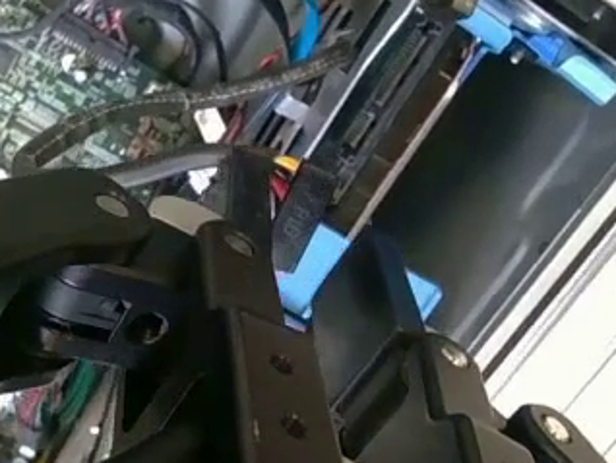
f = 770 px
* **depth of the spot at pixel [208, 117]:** 0.29m
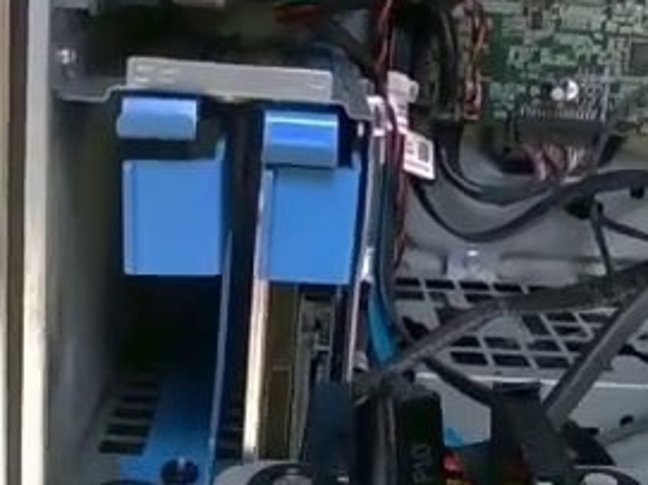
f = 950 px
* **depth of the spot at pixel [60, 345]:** 0.23m
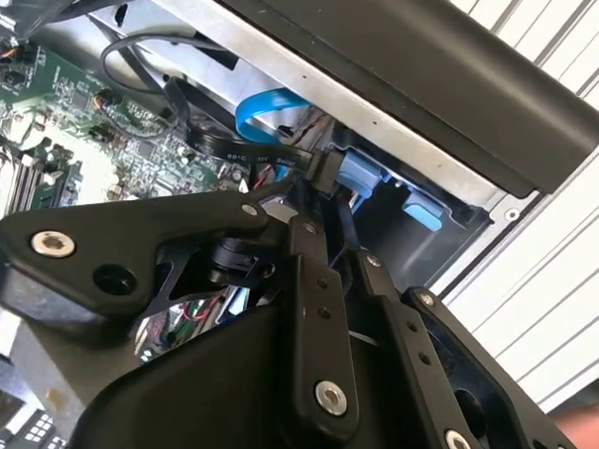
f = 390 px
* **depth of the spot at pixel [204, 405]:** 0.06m
